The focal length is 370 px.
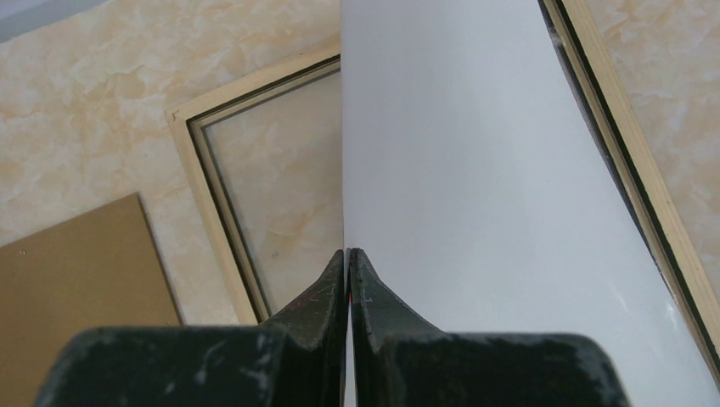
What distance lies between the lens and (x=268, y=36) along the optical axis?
31.4 cm

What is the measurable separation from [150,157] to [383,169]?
20.6 cm

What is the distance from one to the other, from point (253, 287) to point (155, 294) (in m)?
0.090

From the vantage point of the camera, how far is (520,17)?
0.283m

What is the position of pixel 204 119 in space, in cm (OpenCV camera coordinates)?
(-13.1, -7.2, 30.7)

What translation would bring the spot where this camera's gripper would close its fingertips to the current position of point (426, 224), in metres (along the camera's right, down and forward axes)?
(0.054, -0.007, 0.130)

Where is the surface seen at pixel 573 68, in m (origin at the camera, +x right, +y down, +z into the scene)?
(0.168, -0.108, 0.286)

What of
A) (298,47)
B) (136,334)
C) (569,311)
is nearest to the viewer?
(136,334)

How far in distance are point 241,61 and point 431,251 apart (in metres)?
0.226

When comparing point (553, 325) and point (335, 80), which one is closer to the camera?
point (553, 325)

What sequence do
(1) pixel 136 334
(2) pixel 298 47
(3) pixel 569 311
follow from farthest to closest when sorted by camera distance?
(2) pixel 298 47 > (3) pixel 569 311 > (1) pixel 136 334

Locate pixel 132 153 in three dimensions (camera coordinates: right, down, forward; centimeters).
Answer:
(-20.1, -4.7, 32.2)

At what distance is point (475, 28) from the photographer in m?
0.279

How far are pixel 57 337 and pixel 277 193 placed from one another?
23.7 centimetres

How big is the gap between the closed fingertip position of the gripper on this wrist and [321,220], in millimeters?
158

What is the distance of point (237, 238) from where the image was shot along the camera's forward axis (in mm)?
303

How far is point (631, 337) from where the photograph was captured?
27.0cm

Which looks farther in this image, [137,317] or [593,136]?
[137,317]

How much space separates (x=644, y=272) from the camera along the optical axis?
27.0cm

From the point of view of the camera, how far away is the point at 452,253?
0.279 meters

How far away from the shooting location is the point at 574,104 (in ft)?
0.917

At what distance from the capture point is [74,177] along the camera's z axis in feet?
1.069

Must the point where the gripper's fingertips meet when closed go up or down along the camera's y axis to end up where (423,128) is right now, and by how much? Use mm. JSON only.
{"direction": "up", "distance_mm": 79}

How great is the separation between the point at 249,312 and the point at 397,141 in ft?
0.581

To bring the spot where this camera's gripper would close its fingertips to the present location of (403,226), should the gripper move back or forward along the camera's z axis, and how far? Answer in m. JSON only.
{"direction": "forward", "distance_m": 0.129}

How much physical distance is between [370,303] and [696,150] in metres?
0.326

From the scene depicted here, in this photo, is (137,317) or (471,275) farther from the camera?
(137,317)
